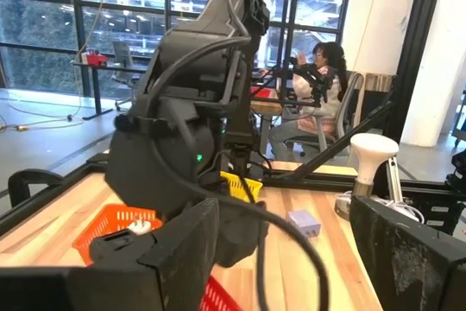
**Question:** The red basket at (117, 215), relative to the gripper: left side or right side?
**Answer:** Left

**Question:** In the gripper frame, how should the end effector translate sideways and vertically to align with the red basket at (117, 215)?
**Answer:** 24.5 centimetres to the left, then 18.5 centimetres down

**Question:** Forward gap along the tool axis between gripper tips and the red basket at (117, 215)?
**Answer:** 29.4 centimetres

